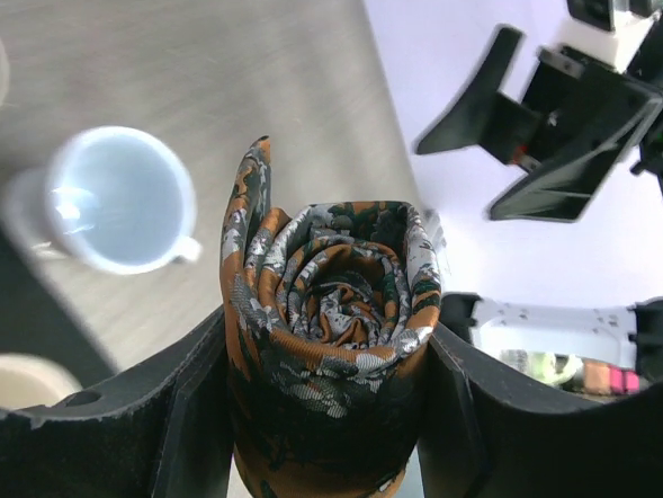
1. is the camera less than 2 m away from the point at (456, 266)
Yes.
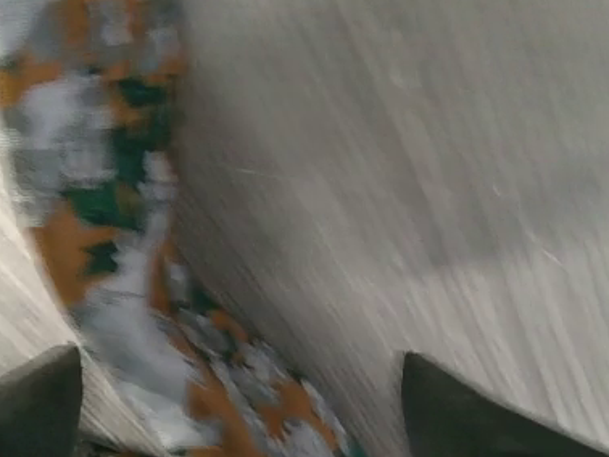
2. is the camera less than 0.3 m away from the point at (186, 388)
Yes.
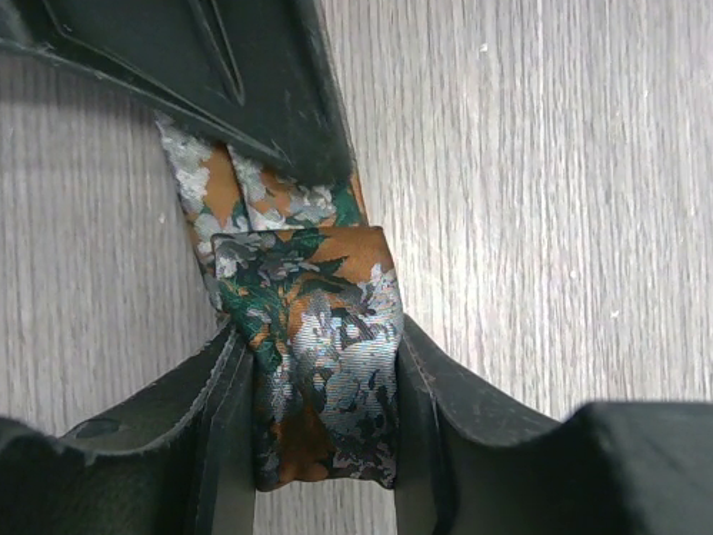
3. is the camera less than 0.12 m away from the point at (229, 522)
Yes.
